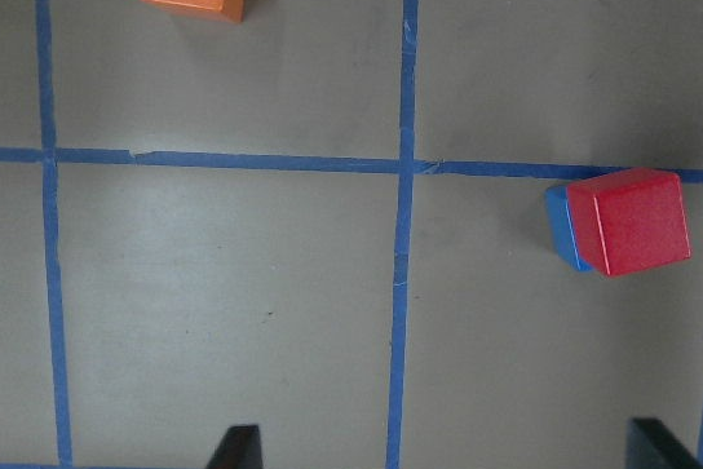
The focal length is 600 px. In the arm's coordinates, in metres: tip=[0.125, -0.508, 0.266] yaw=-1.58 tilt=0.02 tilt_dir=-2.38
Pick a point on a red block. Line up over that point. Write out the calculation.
Red block: pixel (627, 212)
Spot straight below the gripper: (409, 259)
Error right in the picture ≈ 0.122 m
Error up in the picture ≈ 0.041 m
Picture right, in the arm's axes = (cos(yaw), sin(yaw)) = (cos(-1.58), sin(-1.58)) = (-0.009, -1.000)
Picture up, in the arm's axes = (-sin(yaw), cos(yaw)) = (1.000, -0.009)
Move = error right × picture right + error up × picture up = 0.122 × (-0.009, -1.000) + 0.041 × (1.000, -0.009) = (0.040, -0.122) m
New position = tip + move = (0.125, -0.508) + (0.040, -0.122) = (0.165, -0.630) m
Length of the move = √(0.040² + (-0.122)²) = 0.128 m
Lined up before moving (within 0.02 m)? 0.128 ≥ 0.02, so no
